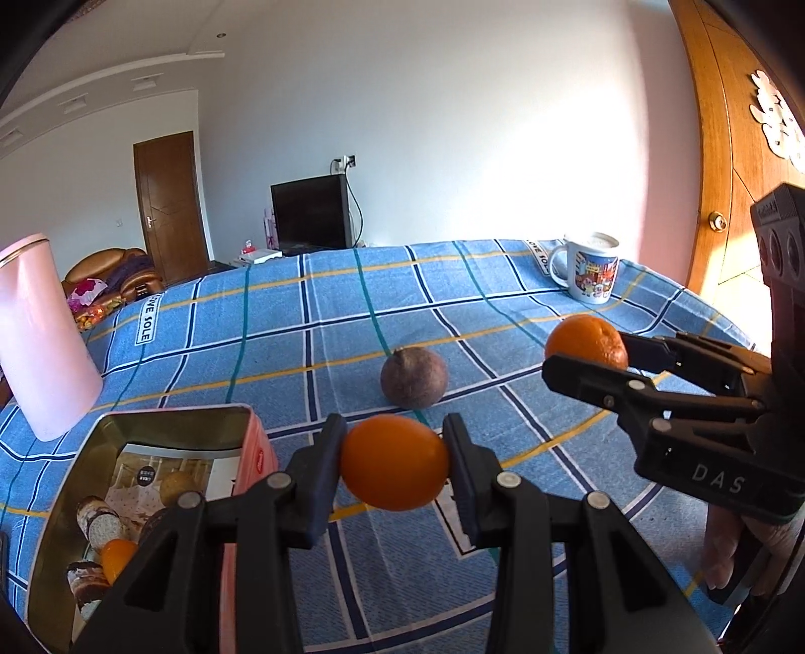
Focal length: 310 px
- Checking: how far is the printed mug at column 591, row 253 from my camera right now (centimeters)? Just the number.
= 35.3
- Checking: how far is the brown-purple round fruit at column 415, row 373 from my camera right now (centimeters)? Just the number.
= 21.1
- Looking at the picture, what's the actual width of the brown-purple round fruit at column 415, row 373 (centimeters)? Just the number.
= 4.8
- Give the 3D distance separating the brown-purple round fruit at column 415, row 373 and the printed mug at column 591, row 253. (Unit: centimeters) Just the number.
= 33.3
